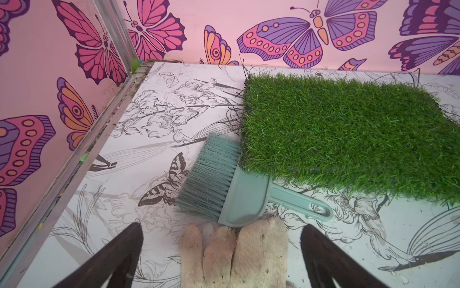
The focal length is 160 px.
**Question:** What about the teal hand brush, within 0.19 metres of the jaw tips? Write 1 for yes and 0 for no.
**Answer:** 1

**Question:** Work out how much the end effector should move sideways and vertically to point at the cream knit glove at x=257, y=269. (in meters) Round it.
**Answer:** 0.04 metres right and 0.09 metres down

**Question:** How much farther forward along the tool axis is the cream knit glove than the fingertips (meters)? Round it.
**Answer:** Approx. 0.03 metres

